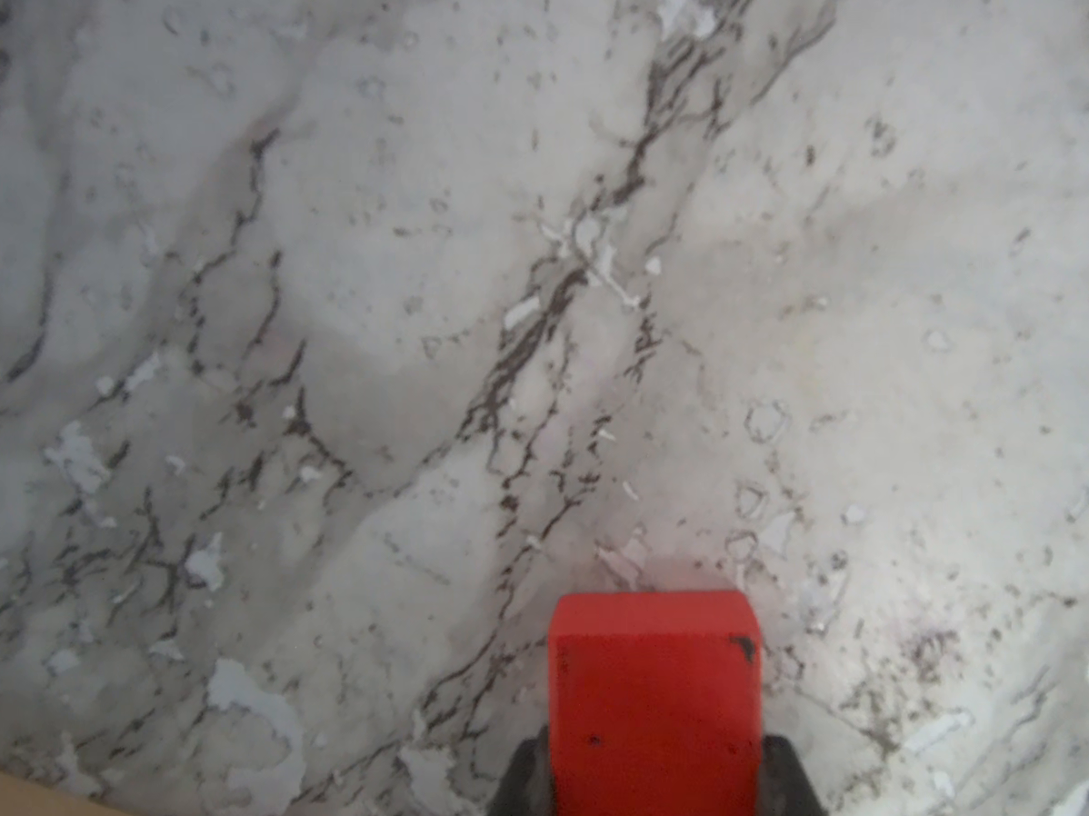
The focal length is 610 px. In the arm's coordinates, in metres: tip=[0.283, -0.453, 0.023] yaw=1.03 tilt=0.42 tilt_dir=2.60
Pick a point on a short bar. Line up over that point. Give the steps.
Short bar: at (654, 713)
Going straight down, the gripper lands at: (637, 763)
Error right in the picture ≈ 0.002 m
Error up in the picture ≈ 0.015 m
Picture right, in the arm's axes = (cos(yaw), sin(yaw)) = (cos(1.03), sin(1.03)) = (0.515, 0.857)
Picture up, in the arm's axes = (-sin(yaw), cos(yaw)) = (-0.857, 0.515)
Move = error right · picture right + error up · picture up = 0.002 · (0.515, 0.857) + 0.015 · (-0.857, 0.515) = (-0.012, 0.009) m
Goal = tip + move = (0.283, -0.453) + (-0.012, 0.009) = (0.271, -0.444) m
Length of the move = √((-0.012)² + 0.009²) = 0.015 m
Lined up before the move (within 0.02 m)? 0.015 < 0.02, so yes
